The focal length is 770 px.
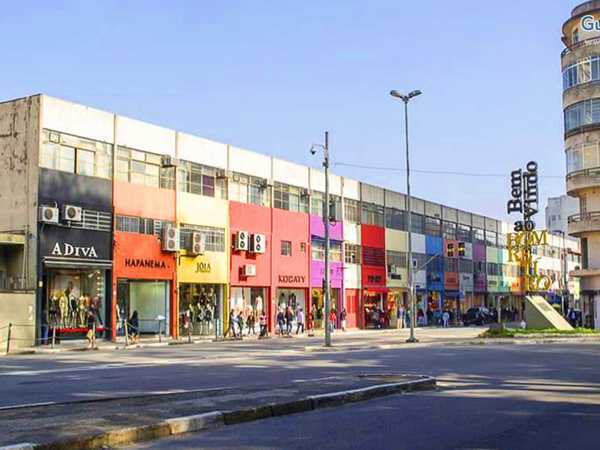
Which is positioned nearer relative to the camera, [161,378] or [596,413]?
[596,413]

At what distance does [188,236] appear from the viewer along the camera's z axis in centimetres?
4423

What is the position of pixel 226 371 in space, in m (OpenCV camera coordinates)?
(-1.79, 3.61, 18.93)

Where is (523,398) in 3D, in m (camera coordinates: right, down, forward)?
(3.92, 3.06, 13.20)

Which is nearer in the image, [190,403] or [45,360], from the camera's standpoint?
[190,403]

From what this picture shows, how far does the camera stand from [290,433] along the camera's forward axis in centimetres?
970

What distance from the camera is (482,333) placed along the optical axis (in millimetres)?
42880

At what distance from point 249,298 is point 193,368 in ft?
97.4

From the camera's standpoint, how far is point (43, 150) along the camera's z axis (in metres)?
36.9

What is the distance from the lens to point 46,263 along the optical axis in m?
36.1

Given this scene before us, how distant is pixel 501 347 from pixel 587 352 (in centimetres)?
506

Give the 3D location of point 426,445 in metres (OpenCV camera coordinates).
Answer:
(1.48, 2.57, 8.82)

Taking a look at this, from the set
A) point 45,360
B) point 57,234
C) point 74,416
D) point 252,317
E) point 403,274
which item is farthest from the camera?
point 403,274

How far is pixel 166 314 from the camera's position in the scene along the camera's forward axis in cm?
4322

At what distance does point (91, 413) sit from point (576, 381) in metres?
10.8

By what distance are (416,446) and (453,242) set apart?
71.4 meters

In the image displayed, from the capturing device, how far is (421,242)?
7283 cm

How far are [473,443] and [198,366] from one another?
1342 cm

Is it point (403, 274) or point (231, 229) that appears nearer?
point (231, 229)

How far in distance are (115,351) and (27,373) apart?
477 inches

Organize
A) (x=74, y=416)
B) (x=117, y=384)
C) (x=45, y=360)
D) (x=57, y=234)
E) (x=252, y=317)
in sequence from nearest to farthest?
(x=74, y=416) → (x=117, y=384) → (x=45, y=360) → (x=57, y=234) → (x=252, y=317)

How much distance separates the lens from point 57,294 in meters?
37.3

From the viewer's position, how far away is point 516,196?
45.7 m
